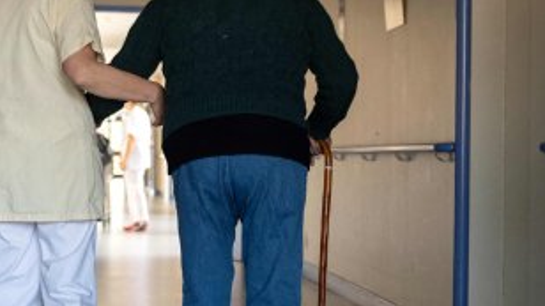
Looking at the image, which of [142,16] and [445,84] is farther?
[445,84]

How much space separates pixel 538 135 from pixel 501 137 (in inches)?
6.2

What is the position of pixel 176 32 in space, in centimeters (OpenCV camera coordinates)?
(-27, -33, 323)

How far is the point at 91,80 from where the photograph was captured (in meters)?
3.23

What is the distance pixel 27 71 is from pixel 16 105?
0.10m

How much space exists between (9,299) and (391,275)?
3.30m

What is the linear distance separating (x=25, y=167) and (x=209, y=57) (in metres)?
0.62

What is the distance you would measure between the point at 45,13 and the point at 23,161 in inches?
16.8

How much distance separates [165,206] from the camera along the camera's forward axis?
2099 cm

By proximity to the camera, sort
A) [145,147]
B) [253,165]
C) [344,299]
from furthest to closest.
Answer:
[145,147]
[344,299]
[253,165]

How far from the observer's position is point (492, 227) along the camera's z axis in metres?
5.08

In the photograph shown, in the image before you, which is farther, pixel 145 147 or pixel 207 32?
pixel 145 147

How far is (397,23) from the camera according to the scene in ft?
20.7

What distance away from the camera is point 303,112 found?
3.27 m

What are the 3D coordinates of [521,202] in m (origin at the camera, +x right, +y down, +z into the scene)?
(1.08, 0.22, 5.09)

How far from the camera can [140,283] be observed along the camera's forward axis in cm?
784

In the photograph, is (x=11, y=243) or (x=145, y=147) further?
(x=145, y=147)

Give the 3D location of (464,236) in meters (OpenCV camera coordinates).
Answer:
(0.83, 0.36, 5.05)

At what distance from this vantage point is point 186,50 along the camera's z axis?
3.20 m

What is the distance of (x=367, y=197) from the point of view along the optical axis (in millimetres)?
7132

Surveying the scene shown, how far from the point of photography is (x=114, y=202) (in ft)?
47.5

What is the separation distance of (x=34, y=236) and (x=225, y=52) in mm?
798

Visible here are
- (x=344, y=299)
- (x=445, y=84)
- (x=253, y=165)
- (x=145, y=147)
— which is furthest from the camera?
(x=145, y=147)
